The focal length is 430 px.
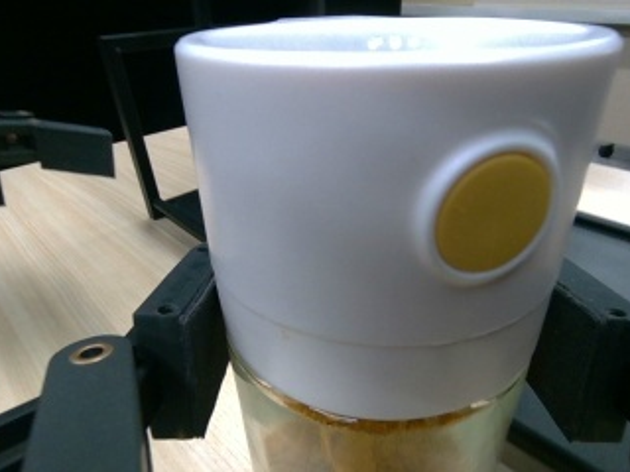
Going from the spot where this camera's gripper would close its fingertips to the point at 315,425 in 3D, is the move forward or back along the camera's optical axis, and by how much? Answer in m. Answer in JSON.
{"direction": "back", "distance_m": 0.041}

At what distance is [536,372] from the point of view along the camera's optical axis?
0.284ft

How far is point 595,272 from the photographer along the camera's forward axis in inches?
11.56

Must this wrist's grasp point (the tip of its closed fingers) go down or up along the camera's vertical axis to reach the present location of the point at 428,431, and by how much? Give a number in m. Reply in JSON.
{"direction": "down", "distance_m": 0.025}

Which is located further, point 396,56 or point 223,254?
point 223,254

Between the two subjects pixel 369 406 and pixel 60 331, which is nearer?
pixel 369 406

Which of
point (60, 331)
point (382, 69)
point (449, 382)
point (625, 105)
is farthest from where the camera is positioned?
point (625, 105)

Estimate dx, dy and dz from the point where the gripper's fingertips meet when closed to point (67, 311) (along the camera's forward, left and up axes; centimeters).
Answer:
(17.6, 17.7, -4.4)

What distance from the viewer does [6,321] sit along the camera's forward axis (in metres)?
0.28

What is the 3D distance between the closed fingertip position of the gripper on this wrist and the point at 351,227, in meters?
0.06

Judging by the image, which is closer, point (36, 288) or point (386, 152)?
point (386, 152)

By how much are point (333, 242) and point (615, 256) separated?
1.116 ft

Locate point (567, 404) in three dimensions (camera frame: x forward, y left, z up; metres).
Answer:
(0.077, -0.047, -0.031)

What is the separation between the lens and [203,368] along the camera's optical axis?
7.9 centimetres

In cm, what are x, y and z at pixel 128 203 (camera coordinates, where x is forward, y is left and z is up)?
(42.9, 18.4, 3.2)

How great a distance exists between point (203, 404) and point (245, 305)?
2.5cm

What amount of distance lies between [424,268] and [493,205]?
0.01 metres

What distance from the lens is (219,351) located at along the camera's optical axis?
3.38 inches

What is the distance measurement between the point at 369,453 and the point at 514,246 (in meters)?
0.04

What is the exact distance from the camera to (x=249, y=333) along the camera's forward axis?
0.232 feet

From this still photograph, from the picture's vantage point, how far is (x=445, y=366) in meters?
0.06

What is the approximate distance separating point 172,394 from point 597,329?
0.07 meters

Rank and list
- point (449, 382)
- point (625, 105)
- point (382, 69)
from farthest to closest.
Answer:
point (625, 105)
point (449, 382)
point (382, 69)

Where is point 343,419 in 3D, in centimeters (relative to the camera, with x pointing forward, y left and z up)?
(6.8, -0.5, -2.9)

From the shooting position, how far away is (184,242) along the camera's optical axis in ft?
1.18

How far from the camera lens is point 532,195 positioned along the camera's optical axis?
0.05m
